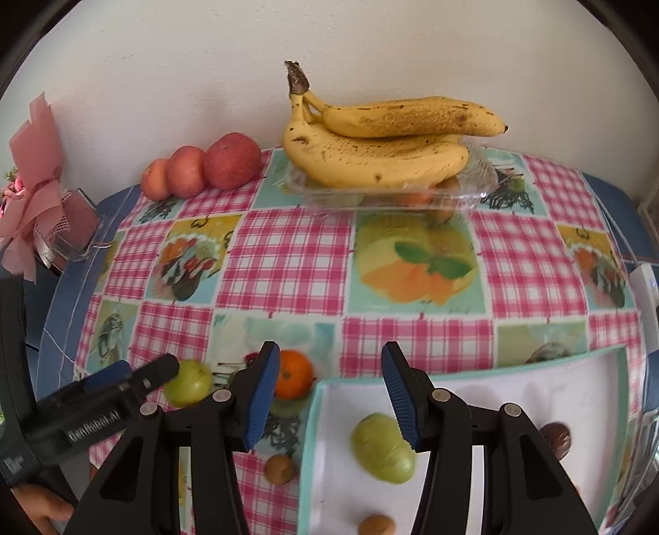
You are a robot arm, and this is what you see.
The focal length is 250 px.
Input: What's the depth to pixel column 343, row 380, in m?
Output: 0.156
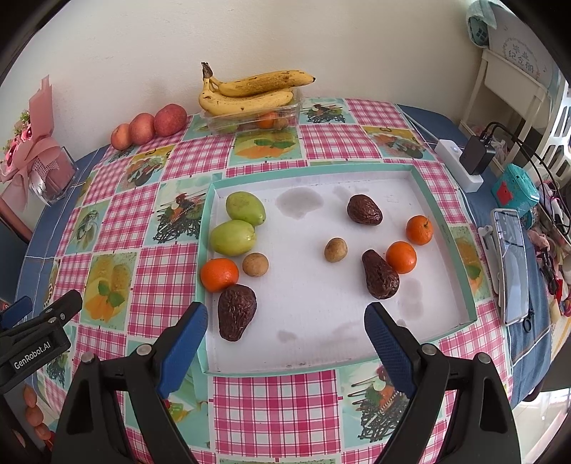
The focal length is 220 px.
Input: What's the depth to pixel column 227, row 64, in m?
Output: 0.356
